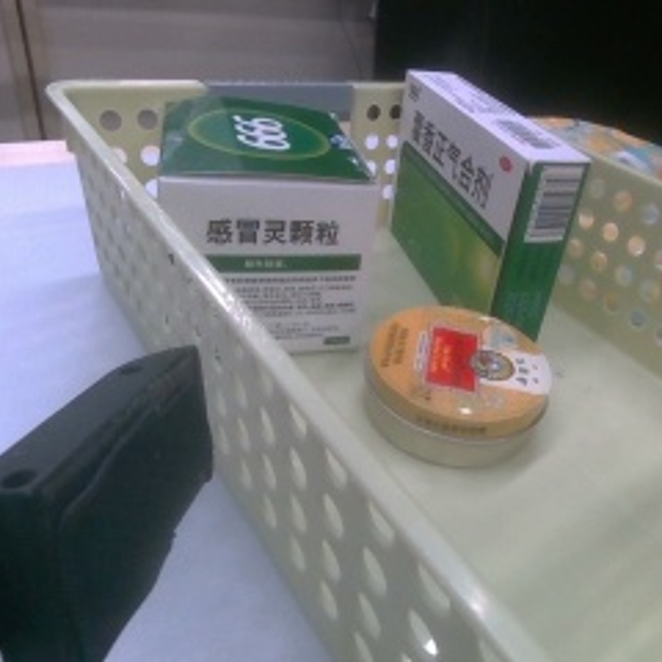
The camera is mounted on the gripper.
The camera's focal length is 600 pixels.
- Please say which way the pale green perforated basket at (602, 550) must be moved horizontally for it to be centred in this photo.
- Left.
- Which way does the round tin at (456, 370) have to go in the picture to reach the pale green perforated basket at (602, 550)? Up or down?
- Down.
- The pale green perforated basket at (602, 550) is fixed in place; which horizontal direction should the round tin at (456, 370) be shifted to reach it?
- Right.
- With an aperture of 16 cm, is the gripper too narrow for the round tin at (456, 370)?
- No.
